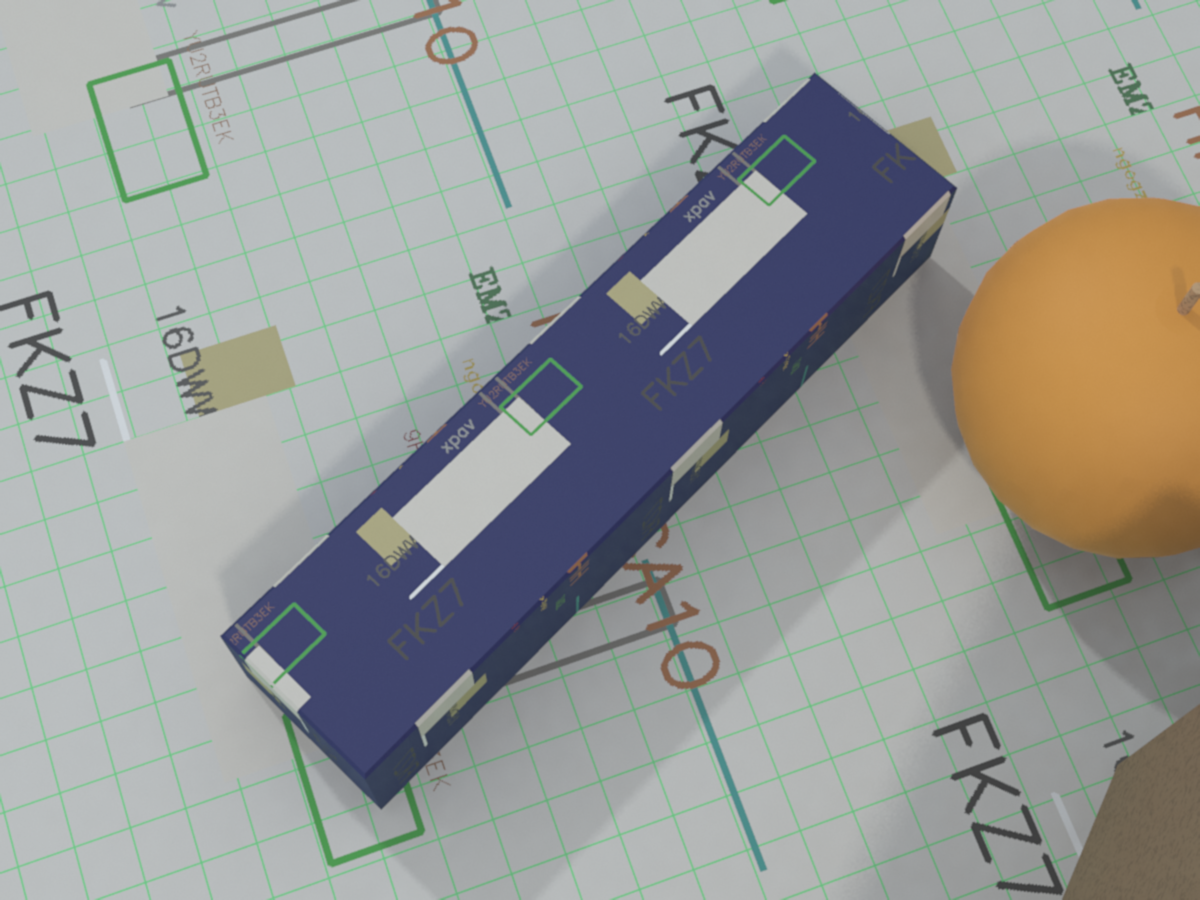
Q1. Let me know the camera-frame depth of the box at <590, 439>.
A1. Around 0.418 m.

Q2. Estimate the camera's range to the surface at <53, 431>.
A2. Around 0.457 m.

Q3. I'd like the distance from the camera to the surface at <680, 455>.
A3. Around 0.417 m.

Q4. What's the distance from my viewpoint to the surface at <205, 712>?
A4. Around 0.434 m.

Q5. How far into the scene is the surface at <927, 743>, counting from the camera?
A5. Around 0.434 m.

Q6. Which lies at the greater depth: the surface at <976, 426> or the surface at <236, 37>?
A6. The surface at <236, 37>.

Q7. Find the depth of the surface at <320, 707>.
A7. Around 0.398 m.

